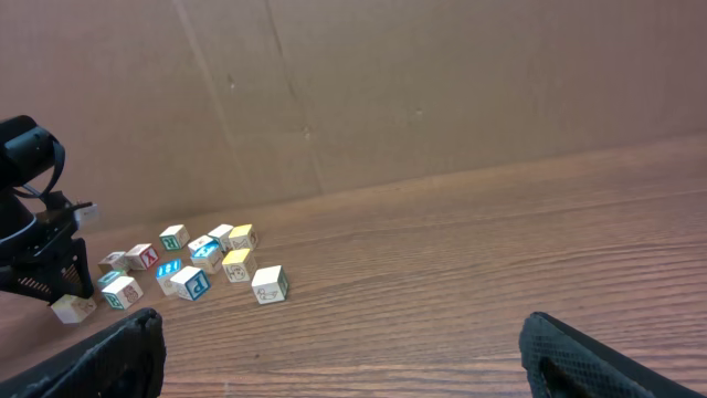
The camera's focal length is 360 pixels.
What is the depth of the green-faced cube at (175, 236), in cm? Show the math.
Real size ≈ 4.2 cm
Opposite edges: (163, 243), (187, 231)
Size in the image = √((187 − 163)² + (243 − 231)²) = 27 px
Distance from the camera = focal length × real size / size in the image = 360 × 4.2 / 27 = 56.0 cm
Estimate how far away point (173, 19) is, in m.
0.562
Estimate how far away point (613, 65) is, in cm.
52.1
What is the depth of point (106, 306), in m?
0.484
